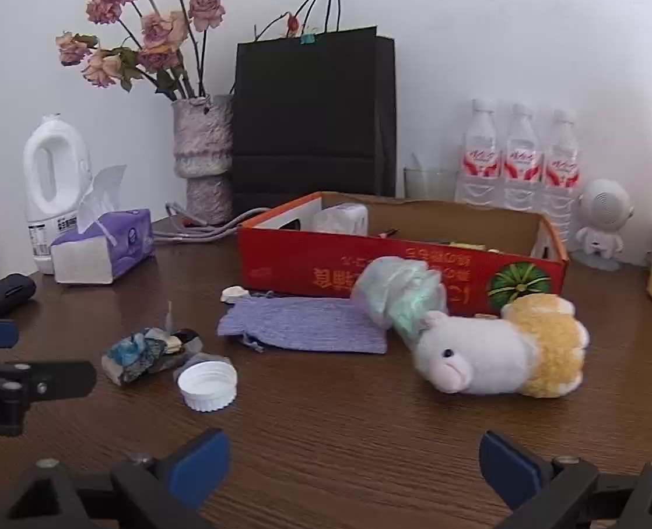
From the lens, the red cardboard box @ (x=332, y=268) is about 43.2 centimetres away.
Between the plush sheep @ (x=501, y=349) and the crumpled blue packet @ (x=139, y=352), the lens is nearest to the plush sheep.
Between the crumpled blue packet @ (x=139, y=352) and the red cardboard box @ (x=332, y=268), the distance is 20.3 centimetres.
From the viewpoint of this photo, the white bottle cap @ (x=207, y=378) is 28.5 centimetres away.
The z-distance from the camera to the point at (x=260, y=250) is 45.5 centimetres.
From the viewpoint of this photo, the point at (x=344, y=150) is 63.6 centimetres away.
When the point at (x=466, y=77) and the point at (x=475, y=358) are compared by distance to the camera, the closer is the point at (x=475, y=358).
